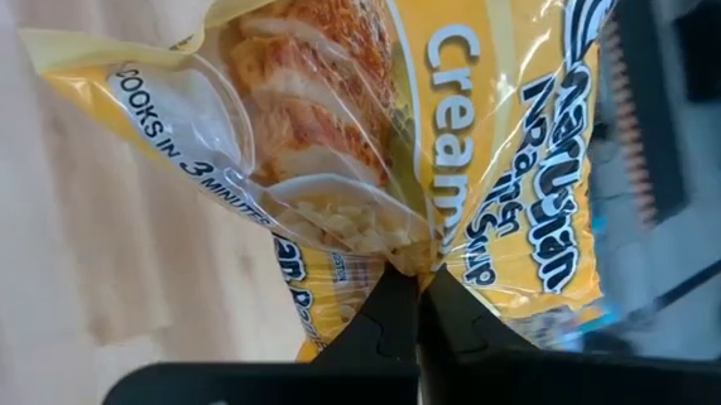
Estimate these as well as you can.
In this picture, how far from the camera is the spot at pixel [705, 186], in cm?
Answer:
206.1 cm
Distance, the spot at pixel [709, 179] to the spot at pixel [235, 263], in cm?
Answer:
261.3 cm
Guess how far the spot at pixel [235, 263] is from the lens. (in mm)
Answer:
302 mm
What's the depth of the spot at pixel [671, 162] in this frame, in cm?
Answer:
192.0 cm
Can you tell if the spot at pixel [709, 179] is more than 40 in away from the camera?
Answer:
Yes
